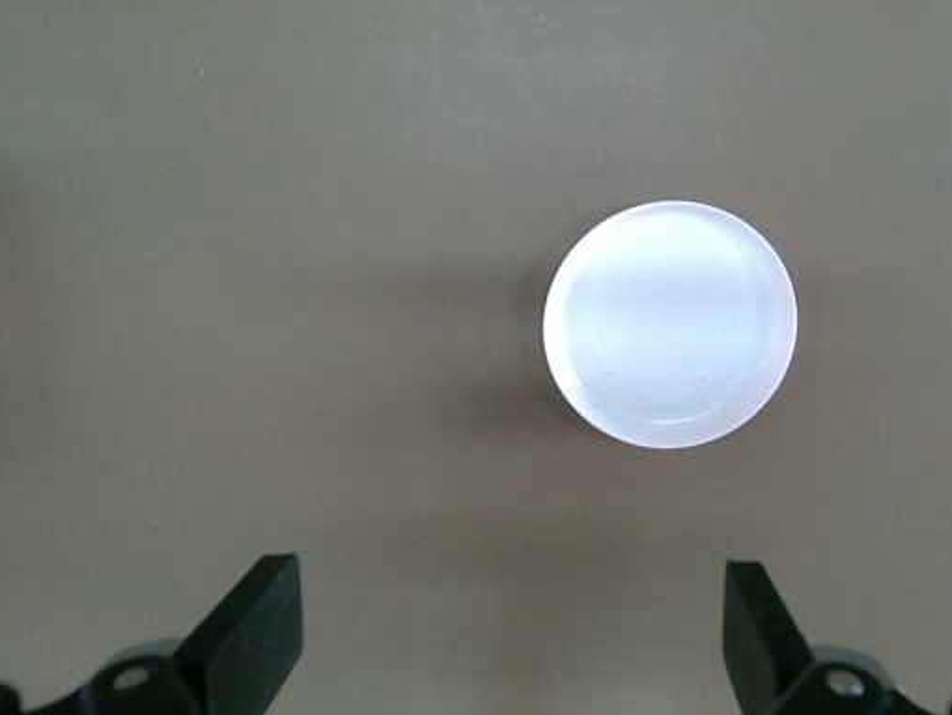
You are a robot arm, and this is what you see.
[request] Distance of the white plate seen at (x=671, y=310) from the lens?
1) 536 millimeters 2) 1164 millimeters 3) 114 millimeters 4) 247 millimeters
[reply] 1)
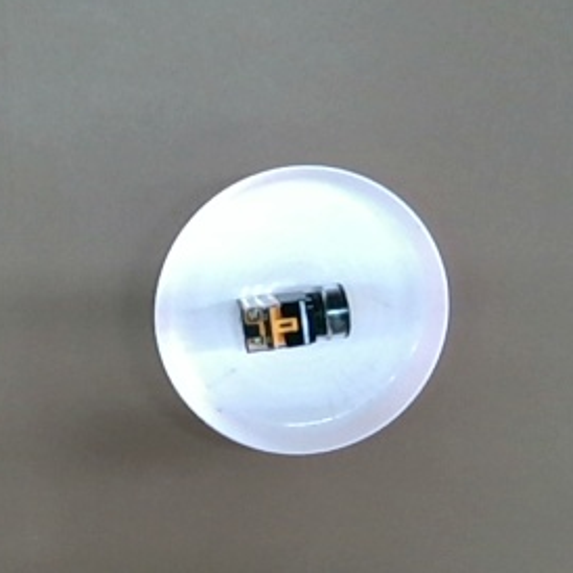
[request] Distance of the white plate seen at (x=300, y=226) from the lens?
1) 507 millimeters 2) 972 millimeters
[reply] 1)
